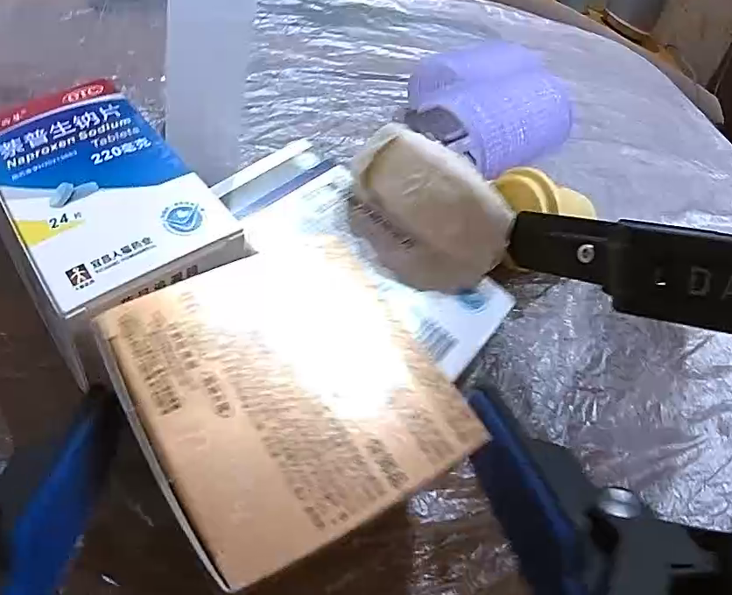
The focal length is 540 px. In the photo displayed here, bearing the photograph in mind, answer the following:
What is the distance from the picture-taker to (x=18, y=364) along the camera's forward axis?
12.2 cm

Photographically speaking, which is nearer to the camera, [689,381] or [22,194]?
[22,194]

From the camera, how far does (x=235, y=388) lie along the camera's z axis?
0.296ft

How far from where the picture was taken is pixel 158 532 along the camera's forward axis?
110mm

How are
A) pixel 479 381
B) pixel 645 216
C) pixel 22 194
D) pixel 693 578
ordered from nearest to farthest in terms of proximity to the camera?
pixel 693 578
pixel 22 194
pixel 479 381
pixel 645 216

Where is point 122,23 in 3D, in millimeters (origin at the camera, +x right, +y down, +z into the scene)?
(-124, -144, 235)

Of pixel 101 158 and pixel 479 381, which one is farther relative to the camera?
pixel 479 381

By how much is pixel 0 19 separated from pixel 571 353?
32.1cm

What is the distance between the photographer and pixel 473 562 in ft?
0.413

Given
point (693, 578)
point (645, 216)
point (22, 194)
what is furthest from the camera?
point (645, 216)

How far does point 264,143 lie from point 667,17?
50.81 inches

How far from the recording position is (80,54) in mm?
210

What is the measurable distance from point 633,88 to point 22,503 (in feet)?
1.416

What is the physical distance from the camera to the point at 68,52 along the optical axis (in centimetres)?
21.0

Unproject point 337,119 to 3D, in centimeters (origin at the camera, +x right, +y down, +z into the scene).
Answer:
(-1.1, -7.6, 22.2)

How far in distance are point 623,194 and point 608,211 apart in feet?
0.081

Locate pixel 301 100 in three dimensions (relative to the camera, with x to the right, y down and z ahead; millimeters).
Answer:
(-27, -86, 224)

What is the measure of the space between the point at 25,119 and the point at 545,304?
0.573 ft

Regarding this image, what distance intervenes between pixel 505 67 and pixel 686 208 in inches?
5.27

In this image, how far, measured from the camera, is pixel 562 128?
232 mm

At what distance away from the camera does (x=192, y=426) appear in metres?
0.084

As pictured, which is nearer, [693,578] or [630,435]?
[693,578]

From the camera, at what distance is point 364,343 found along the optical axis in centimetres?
10.4
